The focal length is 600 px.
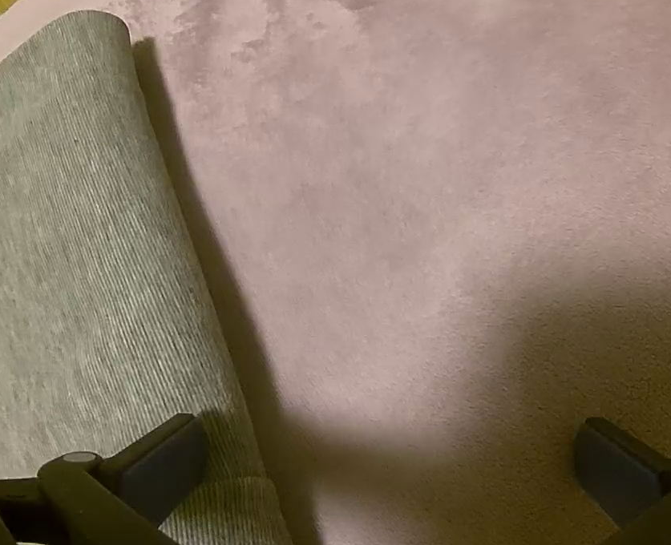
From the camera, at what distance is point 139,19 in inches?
11.93

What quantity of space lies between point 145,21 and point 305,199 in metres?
0.171

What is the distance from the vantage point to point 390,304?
18.5cm

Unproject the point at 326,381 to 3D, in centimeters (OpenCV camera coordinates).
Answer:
(-0.3, 3.3, 18.1)

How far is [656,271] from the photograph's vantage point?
0.529 ft

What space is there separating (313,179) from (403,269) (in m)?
0.051

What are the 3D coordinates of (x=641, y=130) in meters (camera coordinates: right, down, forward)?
(0.104, -0.050, 0.182)

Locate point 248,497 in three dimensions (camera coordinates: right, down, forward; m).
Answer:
(-0.022, 0.055, 0.139)

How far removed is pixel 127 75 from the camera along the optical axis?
24.4cm

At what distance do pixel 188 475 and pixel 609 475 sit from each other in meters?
0.090

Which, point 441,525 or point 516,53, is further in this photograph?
point 516,53

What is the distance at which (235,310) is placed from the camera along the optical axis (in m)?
0.202

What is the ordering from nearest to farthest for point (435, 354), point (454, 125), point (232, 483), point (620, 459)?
point (620, 459) < point (232, 483) < point (435, 354) < point (454, 125)

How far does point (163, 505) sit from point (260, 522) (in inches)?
1.25

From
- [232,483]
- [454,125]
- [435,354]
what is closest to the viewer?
[232,483]

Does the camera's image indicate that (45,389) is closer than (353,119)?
Yes

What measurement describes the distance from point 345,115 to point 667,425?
157 millimetres

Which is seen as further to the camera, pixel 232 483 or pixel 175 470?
pixel 232 483

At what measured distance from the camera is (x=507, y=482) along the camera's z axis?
152mm

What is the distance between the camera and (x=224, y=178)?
0.752 ft

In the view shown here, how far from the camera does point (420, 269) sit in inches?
7.36

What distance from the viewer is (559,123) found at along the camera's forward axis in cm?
19.3

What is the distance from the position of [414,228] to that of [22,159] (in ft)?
0.577
